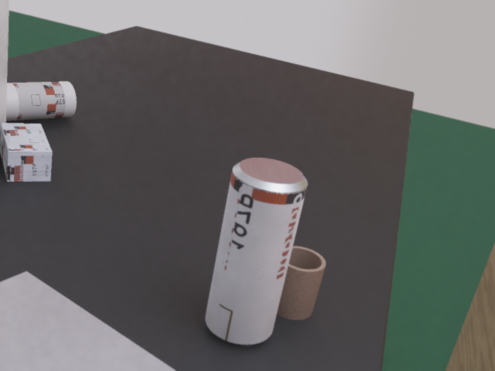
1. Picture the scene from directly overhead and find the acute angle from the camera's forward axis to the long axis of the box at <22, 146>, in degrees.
29
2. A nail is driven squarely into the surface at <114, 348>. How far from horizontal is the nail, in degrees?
90
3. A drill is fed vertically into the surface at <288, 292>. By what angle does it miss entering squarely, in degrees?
89
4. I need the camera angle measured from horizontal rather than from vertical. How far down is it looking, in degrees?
23
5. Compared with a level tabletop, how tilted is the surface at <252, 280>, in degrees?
90
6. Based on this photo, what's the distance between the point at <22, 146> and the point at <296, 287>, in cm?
33.0
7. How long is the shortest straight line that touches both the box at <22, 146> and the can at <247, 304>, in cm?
26.1
